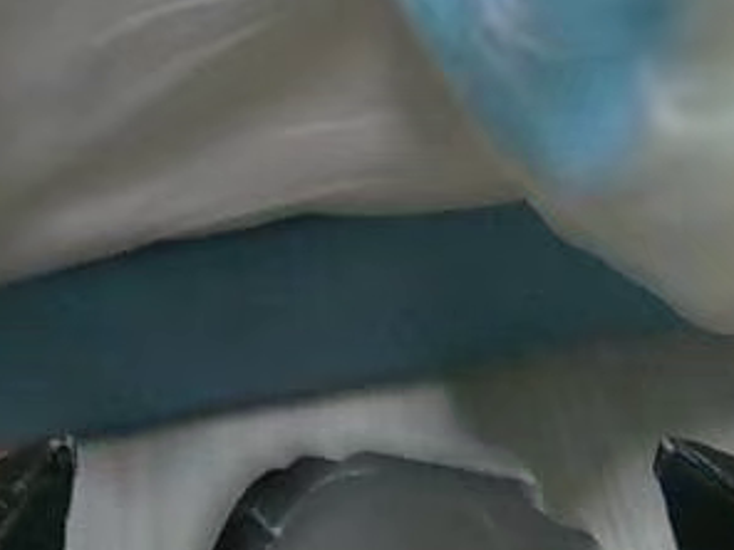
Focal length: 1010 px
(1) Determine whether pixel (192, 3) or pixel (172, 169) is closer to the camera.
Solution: Of pixel (192, 3) and pixel (172, 169), the camera is closer to pixel (192, 3).
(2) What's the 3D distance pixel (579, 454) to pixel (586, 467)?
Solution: The 3D distance between pixel (579, 454) and pixel (586, 467) comes to 0.7 centimetres.
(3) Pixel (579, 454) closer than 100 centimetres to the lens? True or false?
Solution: True.
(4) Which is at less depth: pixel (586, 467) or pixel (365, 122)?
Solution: From the camera's viewpoint, the closer of pixel (586, 467) and pixel (365, 122) is pixel (365, 122).
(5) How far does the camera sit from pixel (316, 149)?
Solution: The distance between the lens and pixel (316, 149) is 30.5 centimetres.
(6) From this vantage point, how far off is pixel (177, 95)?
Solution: Along the camera's viewing axis, pixel (177, 95) is 27.7 centimetres out.
